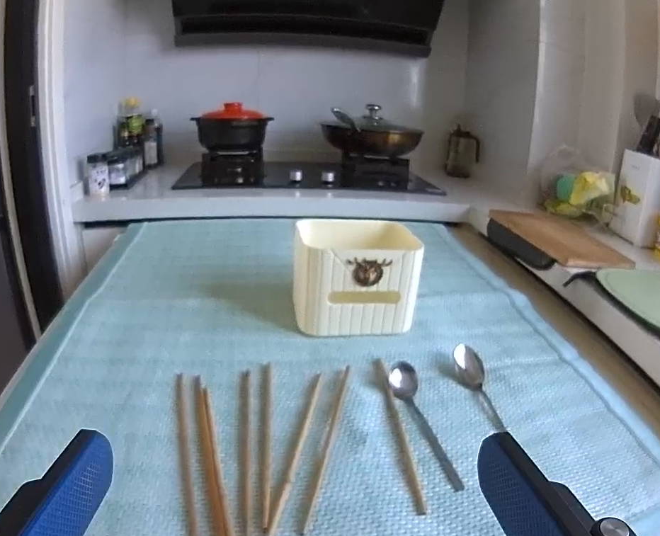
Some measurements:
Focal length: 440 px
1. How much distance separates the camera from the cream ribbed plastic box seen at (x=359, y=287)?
56.1 cm
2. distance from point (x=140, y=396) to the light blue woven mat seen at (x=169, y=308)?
21.1 cm
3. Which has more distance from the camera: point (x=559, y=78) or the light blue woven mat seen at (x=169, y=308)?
point (x=559, y=78)
